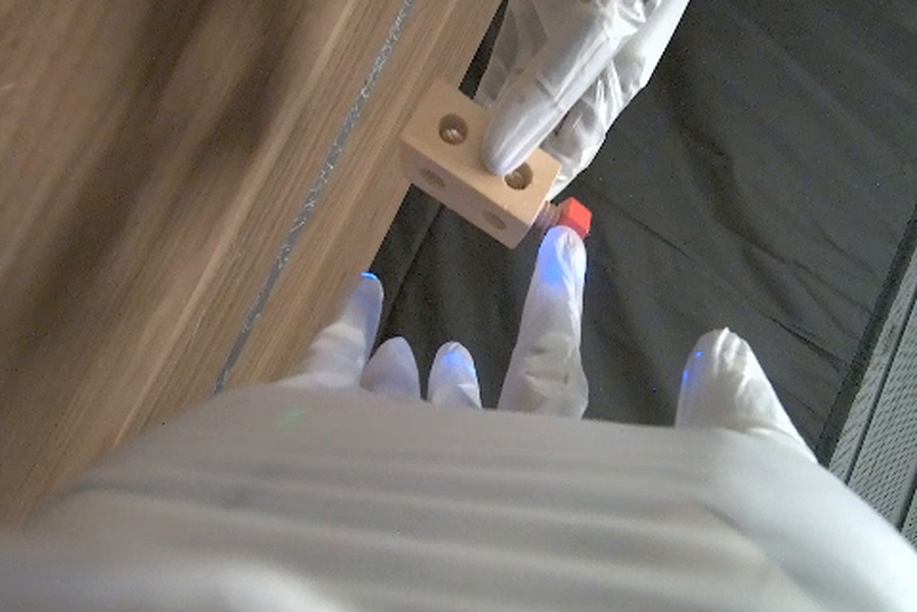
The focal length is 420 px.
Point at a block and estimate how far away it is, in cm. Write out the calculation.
Location: (472, 163)
Edge pixels: (409, 119), (541, 207)
Size in the image = √((541 - 409)² + (207 - 119)²) = 159 px
Physical size ≈ 5.8 cm
Depth = focal length × physical size / size in the image = 420 × 5.8 / 159 = 15.3 cm
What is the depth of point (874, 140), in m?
0.77
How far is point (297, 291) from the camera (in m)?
0.43
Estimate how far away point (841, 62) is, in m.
0.76
